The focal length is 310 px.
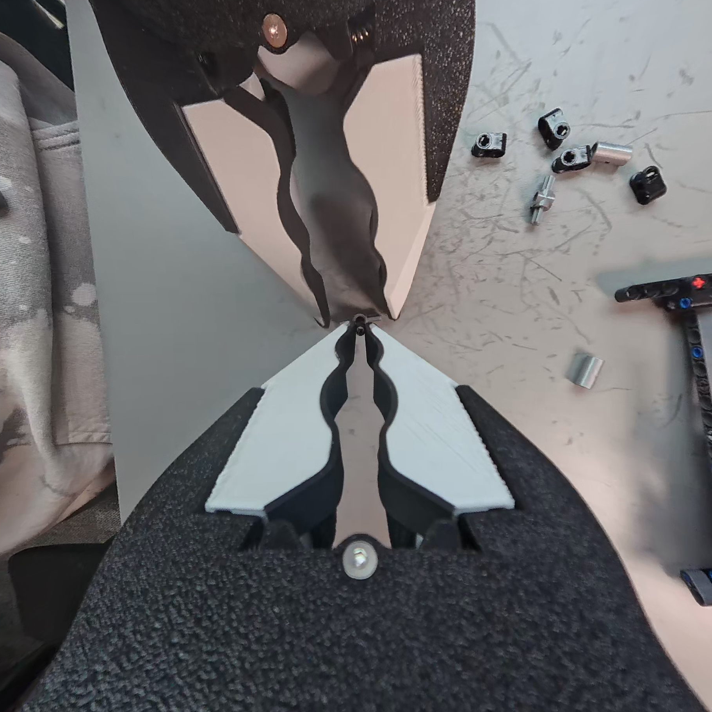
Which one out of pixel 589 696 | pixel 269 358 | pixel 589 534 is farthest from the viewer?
pixel 269 358

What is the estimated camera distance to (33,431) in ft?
0.583

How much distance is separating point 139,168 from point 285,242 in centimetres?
12.4

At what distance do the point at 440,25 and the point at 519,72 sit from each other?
4.28 inches

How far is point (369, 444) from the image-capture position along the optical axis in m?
0.181

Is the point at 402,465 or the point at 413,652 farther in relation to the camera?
the point at 402,465

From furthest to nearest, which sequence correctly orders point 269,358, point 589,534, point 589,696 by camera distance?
point 269,358 > point 589,534 > point 589,696

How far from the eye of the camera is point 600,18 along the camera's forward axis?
0.478 ft

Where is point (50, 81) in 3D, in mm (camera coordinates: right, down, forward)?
(-213, -191, 226)

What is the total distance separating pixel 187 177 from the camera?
11.0cm

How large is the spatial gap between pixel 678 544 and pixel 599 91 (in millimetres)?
235

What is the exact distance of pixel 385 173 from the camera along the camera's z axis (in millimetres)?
106

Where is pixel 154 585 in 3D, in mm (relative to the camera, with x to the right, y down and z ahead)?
(-33, 38, 52)

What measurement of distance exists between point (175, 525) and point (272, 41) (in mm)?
114

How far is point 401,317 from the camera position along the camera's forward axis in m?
0.172

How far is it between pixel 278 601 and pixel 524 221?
0.597 feet

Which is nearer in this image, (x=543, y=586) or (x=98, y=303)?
(x=543, y=586)

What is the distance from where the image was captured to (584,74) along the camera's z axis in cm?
14.9

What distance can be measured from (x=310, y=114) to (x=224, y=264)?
0.092 meters

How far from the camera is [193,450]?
0.250 ft

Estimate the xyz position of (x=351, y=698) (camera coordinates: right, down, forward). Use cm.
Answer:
(-0.1, 4.2, 3.8)

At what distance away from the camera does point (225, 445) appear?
0.252 ft

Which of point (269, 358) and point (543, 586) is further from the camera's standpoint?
point (269, 358)
